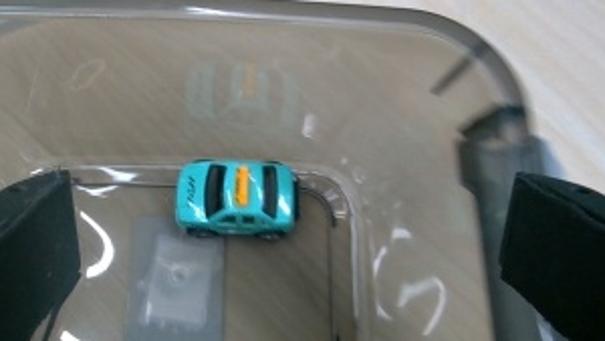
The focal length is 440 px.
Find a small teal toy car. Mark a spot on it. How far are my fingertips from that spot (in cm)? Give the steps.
Where the fingertips would meet: pixel (281, 180), depth ≈ 11.2 cm
Small teal toy car: pixel (236, 194), depth ≈ 21.7 cm
Ahead = object depth − fingertip depth = 21.7 − 11.2 = 10.5 cm
Right of the fingertips ≈ -1.4 cm
Down from the fingertips ≈ 1.3 cm
Total distance = √(ahead² + right² + down²) = √(10.5² + (-1.4)² + 1.3²) = 10.7 cm
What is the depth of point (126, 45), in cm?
15.5
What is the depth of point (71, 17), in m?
0.142
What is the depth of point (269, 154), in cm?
24.7
